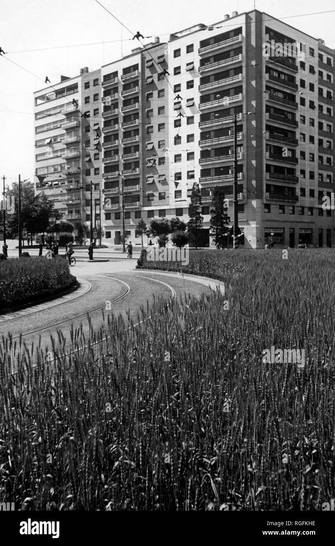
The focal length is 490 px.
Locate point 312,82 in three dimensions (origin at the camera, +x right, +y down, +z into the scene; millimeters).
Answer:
(20310, -26595, 68250)

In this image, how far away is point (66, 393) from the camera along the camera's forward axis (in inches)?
127

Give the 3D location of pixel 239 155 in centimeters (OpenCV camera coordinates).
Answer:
(921, -1503, 6259)

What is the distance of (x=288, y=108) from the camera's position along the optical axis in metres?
65.5

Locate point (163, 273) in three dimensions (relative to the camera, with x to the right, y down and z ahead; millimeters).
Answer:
(-247, 56, 27922)

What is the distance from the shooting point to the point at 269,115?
205 feet

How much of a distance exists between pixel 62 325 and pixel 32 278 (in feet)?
20.4

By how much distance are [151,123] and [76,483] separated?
7683 centimetres

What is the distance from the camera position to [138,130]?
3046 inches

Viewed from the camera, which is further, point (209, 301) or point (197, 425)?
point (209, 301)

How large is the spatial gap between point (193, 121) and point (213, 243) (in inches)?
725

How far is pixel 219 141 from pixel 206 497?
65853 mm

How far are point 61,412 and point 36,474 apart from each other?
62 cm

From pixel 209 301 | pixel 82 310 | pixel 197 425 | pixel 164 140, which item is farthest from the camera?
pixel 164 140

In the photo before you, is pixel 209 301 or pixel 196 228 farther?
pixel 196 228

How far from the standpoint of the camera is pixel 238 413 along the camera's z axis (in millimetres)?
2734

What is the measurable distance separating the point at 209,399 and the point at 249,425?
425mm

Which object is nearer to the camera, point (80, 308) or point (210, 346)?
point (210, 346)

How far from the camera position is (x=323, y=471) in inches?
87.1

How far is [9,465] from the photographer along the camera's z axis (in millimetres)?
2570

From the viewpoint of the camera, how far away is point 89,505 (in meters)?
2.19

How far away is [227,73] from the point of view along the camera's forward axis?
64.8m

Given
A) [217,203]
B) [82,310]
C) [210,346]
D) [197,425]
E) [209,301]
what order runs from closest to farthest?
[197,425]
[210,346]
[209,301]
[82,310]
[217,203]
